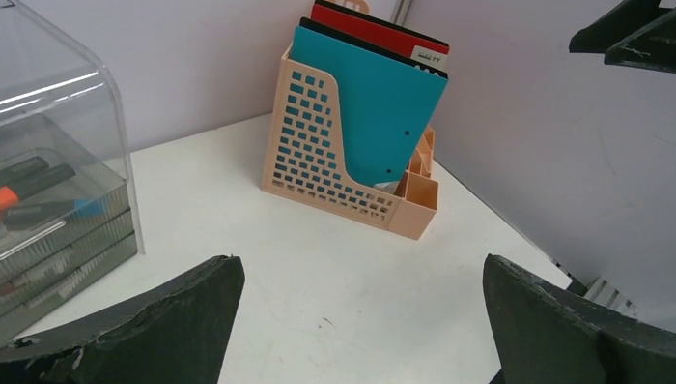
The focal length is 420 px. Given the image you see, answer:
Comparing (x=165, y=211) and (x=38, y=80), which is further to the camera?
(x=165, y=211)

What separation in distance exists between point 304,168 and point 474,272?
37.8cm

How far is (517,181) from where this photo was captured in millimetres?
936

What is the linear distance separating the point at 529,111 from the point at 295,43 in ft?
1.722

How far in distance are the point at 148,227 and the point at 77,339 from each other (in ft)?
2.189

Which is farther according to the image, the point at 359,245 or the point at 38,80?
the point at 359,245

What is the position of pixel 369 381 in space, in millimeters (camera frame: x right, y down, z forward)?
(46, 277, 596)

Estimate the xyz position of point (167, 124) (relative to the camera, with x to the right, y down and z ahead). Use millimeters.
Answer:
(-318, -126, 812)

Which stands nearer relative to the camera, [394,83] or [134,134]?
[394,83]

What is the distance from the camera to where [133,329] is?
0.273 feet

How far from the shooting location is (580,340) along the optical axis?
0.077m

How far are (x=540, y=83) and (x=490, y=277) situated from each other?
0.817m

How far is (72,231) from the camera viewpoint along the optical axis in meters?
0.512

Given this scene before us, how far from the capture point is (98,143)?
47.5 centimetres

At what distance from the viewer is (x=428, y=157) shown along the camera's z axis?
929 mm

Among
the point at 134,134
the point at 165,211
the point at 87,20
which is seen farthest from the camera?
the point at 134,134

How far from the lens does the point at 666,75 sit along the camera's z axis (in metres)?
0.669

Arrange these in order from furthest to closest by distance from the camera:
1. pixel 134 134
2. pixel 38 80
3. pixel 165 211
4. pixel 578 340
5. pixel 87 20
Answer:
pixel 134 134 > pixel 165 211 > pixel 87 20 > pixel 38 80 > pixel 578 340

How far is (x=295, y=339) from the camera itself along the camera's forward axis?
617mm

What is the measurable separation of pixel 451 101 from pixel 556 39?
0.881 ft

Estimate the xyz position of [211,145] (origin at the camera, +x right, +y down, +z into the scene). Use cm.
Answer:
(-24.7, -9.0, 85.0)

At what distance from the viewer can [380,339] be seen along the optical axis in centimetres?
64.6

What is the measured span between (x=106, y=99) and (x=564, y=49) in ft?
2.498
